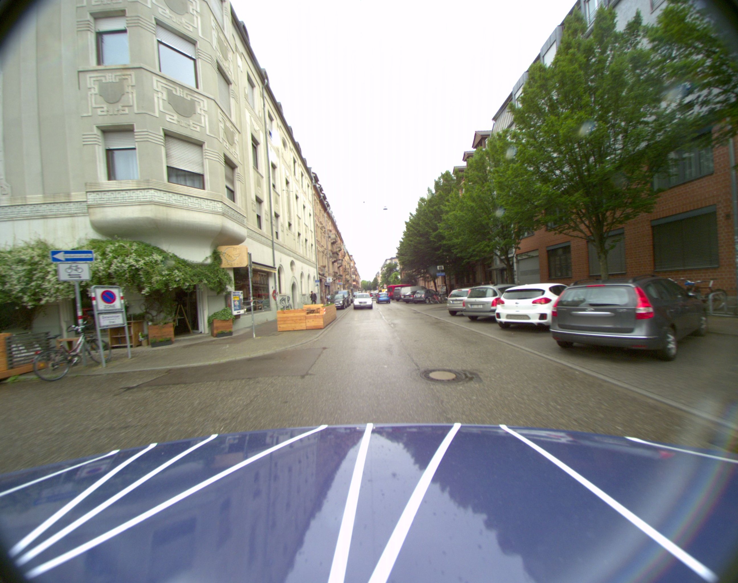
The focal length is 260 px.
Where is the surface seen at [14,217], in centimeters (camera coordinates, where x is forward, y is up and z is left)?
(892, 264, 1225)

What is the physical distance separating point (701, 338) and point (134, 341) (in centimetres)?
1565

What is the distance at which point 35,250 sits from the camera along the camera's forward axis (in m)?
8.78

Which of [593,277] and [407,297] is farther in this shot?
[407,297]

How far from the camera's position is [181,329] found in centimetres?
1348

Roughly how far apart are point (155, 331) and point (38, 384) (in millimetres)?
3205

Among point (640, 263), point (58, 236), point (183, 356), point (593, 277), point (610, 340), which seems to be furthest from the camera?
point (593, 277)

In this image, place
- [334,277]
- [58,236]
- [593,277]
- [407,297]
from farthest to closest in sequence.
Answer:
[334,277], [407,297], [593,277], [58,236]

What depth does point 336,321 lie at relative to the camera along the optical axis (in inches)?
599

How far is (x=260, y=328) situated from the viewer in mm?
12905

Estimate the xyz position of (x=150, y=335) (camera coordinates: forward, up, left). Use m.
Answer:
(8.61, -1.36, 7.31)

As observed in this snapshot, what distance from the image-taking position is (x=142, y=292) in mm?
8245

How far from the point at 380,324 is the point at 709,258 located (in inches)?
545

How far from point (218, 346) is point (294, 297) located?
534 inches

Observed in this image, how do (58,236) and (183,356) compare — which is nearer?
(183,356)

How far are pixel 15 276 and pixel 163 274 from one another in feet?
13.2

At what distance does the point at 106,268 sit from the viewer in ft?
24.9

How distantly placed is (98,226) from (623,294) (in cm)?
1397

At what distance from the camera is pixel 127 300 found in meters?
7.95

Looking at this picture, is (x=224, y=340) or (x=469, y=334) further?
(x=224, y=340)

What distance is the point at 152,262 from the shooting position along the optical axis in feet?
27.3

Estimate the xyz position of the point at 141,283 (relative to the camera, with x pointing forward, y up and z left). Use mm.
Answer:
(8064, 323, 7139)

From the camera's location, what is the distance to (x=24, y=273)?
788 cm
